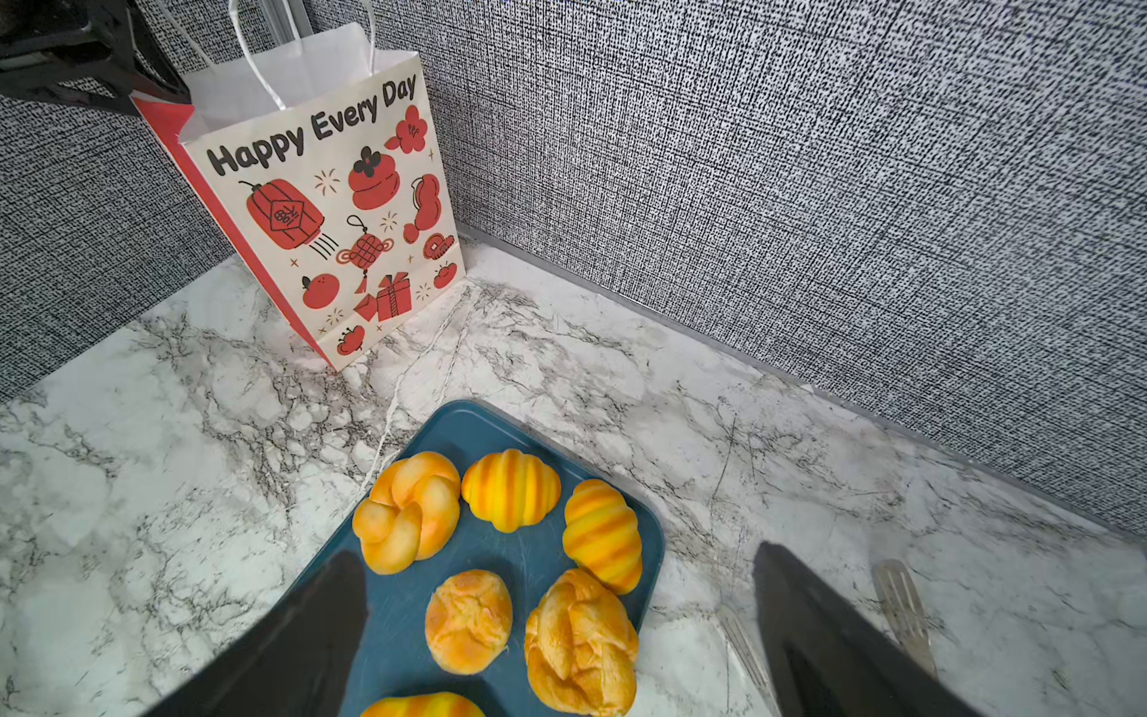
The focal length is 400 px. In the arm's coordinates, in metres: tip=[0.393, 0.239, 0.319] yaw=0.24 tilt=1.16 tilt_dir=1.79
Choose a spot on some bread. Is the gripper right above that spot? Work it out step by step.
Bread: at (579, 628)
Going straight down, the gripper lands at: (543, 665)
Gap right in the image ≈ 0.026 m
Gap up in the image ≈ 0.021 m
Image right, in the arm's axes = (cos(yaw), sin(yaw)) = (cos(0.24), sin(0.24)) = (0.971, 0.238)
Image up, in the arm's axes = (-sin(yaw), cos(yaw)) = (-0.238, 0.971)
Move = gap right * image right + gap up * image up = 0.026 * (0.971, 0.238) + 0.021 * (-0.238, 0.971) = (0.020, 0.027) m
Target = tip + move = (0.393, 0.239) + (0.020, 0.027) = (0.413, 0.266) m
Distance to move = sqrt(0.020^2 + 0.027^2) = 0.034 m
Lined up (within 0.02 m)? 0.034 >= 0.02, so no
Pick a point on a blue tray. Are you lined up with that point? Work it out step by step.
Blue tray: at (468, 431)
Going straight down, the gripper lands at: (543, 665)
Gap right in the image ≈ -0.089 m
Gap up in the image ≈ 0.195 m
Image right, in the arm's axes = (cos(yaw), sin(yaw)) = (cos(0.24), sin(0.24)) = (0.971, 0.238)
Image up, in the arm's axes = (-sin(yaw), cos(yaw)) = (-0.238, 0.971)
Move = gap right * image right + gap up * image up = -0.089 * (0.971, 0.238) + 0.195 * (-0.238, 0.971) = (-0.133, 0.168) m
Target = tip + move = (0.393, 0.239) + (-0.133, 0.168) = (0.260, 0.407) m
Distance to move = sqrt((-0.133)^2 + 0.168^2) = 0.214 m
Lined up (within 0.02 m)? 0.214 >= 0.02, so no
